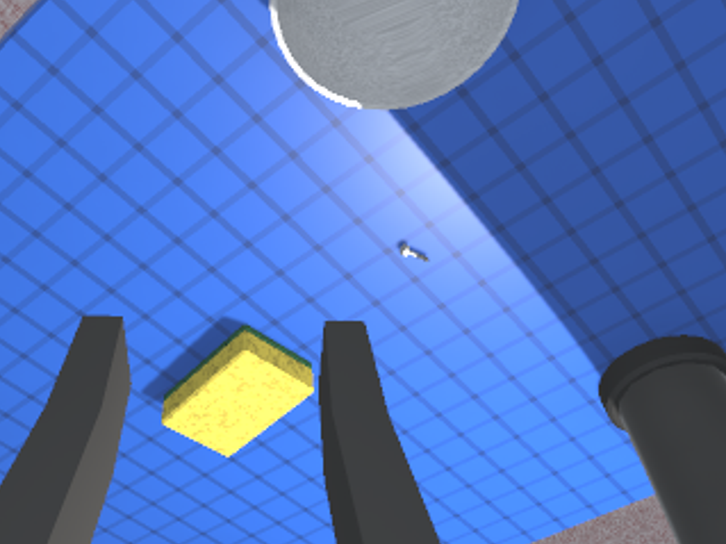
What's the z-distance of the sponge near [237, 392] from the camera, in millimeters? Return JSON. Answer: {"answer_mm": 513}
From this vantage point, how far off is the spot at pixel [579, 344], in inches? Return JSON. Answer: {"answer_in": 22.0}
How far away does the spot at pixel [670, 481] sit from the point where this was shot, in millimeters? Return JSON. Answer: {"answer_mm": 503}
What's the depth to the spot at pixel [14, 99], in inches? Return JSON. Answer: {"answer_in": 15.1}
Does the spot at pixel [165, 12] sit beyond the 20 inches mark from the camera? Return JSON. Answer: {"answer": false}
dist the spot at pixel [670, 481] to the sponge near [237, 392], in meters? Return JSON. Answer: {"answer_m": 0.280}
